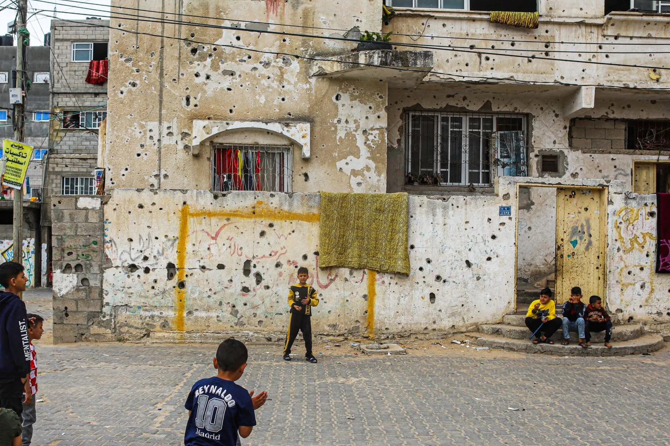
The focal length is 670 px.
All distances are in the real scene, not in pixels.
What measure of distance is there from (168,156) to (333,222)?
3.98 m

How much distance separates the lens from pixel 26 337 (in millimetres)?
4807

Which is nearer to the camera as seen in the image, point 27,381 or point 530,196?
point 27,381

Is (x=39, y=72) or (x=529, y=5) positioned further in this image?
(x=39, y=72)

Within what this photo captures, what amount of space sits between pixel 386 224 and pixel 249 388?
5.05 metres

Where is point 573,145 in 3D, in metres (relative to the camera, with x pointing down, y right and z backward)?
(-1.82, 5.57, -16.50)

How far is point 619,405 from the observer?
8.05m

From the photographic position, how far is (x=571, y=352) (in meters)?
11.7

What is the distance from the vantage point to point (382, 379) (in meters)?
9.36

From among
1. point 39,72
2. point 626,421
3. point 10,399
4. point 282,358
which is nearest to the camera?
point 10,399

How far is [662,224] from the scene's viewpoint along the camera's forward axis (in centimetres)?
1311

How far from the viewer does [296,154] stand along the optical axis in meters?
14.2

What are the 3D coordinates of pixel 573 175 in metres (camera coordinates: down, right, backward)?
(-1.09, 5.52, -16.29)

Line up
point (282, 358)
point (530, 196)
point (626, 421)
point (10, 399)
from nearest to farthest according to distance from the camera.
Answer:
point (10, 399)
point (626, 421)
point (282, 358)
point (530, 196)

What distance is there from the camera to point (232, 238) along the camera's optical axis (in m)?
12.1

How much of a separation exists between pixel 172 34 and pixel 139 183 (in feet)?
10.4

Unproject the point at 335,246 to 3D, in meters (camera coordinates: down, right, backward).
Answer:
(0.43, -0.01, -12.26)

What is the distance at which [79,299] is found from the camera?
11919 mm

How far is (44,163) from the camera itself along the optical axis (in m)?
33.9

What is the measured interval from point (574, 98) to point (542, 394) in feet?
29.8

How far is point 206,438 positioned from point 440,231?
31.4 feet

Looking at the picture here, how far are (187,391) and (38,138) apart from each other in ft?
133

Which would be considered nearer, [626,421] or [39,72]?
[626,421]
